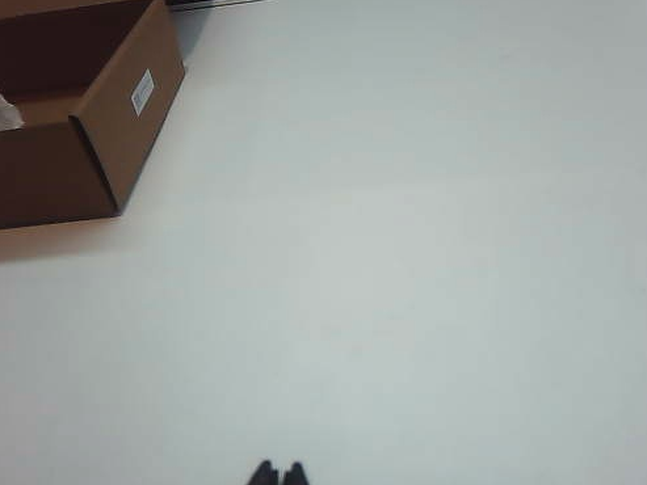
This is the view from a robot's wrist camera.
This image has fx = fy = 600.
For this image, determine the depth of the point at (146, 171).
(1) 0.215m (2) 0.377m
2

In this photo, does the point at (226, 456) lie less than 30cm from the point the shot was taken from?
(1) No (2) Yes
2

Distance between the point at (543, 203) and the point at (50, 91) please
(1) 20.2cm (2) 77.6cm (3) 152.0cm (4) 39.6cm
4

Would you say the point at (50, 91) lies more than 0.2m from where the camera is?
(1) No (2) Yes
2

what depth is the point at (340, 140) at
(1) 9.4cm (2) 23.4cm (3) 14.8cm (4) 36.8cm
4

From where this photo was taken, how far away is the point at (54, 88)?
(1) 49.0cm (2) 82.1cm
1

